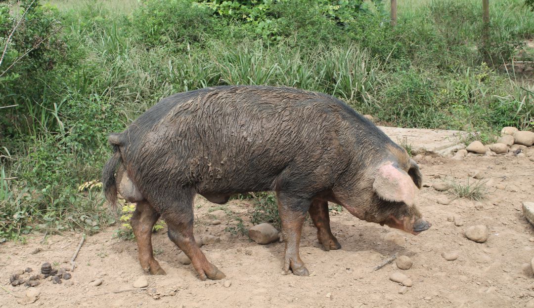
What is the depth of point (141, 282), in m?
4.094
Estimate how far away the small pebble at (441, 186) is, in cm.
574.2
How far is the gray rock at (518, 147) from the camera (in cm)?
676.6
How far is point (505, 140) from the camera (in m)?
6.783
